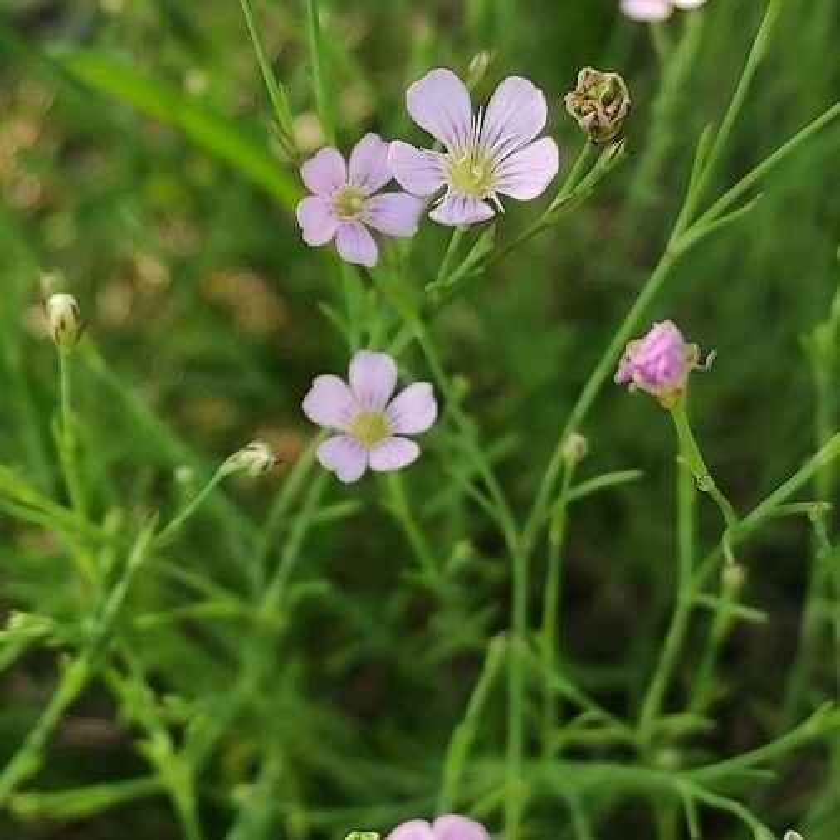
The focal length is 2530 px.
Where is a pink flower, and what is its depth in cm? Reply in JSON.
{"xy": [475, 146], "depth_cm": 17.0}
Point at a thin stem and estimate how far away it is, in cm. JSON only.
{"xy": [593, 390], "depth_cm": 17.2}
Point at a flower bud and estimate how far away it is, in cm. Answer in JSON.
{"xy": [659, 362], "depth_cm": 16.2}
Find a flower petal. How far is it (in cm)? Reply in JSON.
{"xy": [513, 117], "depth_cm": 16.9}
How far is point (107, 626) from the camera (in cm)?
18.3
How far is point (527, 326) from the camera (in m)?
0.24
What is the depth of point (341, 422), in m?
0.17
